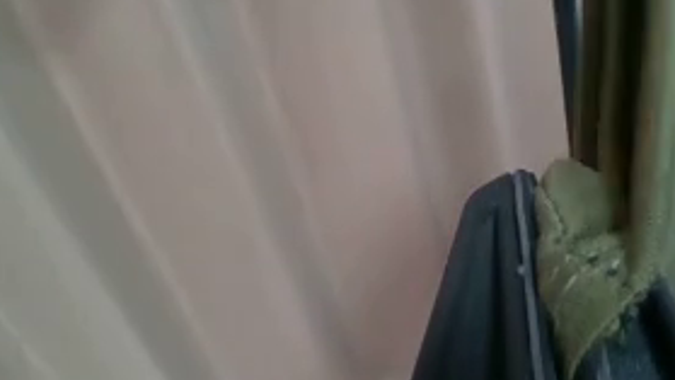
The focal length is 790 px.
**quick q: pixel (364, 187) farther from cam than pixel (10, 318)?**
yes

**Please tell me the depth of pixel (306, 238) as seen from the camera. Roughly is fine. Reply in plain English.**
In this image, the depth of pixel (306, 238) is roughly 99 cm.

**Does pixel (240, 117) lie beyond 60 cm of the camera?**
yes

